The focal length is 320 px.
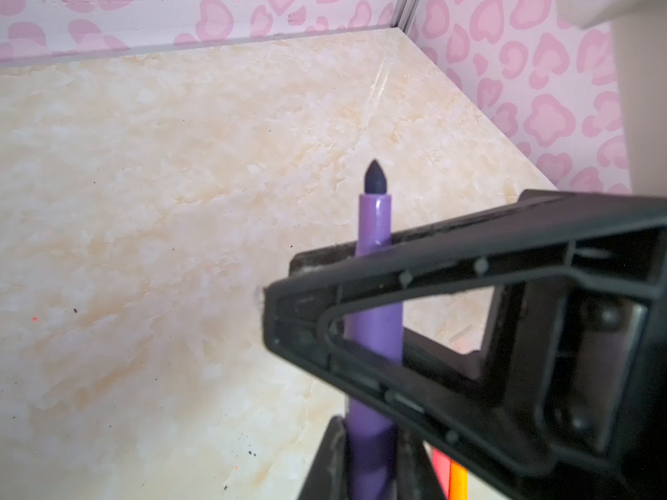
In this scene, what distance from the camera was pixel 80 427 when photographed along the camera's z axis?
9.91 inches

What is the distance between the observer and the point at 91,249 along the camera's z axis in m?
0.31

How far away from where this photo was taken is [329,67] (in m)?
0.54

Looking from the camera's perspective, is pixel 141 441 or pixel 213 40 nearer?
pixel 141 441

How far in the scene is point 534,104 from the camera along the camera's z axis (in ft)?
1.89

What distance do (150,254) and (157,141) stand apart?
138 millimetres

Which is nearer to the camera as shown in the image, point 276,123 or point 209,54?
point 276,123

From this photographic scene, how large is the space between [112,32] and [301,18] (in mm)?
291

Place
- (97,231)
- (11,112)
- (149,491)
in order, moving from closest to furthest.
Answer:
(149,491) < (97,231) < (11,112)

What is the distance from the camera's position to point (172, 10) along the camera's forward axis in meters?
0.47

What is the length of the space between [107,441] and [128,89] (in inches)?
14.10

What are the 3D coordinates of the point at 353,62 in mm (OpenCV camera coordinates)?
(38, -309, 570)

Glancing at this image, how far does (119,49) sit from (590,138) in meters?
0.74

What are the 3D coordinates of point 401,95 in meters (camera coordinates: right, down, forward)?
(0.121, -0.252, 0.557)

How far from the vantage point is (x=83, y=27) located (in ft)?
1.42

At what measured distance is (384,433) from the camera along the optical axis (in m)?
0.08

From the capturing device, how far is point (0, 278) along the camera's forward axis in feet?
0.94

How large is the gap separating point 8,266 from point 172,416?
0.581ft

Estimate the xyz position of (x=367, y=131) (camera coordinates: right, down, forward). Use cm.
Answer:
(5.3, -16.8, 48.8)

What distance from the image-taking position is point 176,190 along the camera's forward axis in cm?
36.3

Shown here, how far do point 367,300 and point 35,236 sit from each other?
0.35 m

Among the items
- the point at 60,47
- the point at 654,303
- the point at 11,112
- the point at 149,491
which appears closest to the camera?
the point at 654,303

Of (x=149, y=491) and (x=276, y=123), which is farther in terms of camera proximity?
(x=276, y=123)
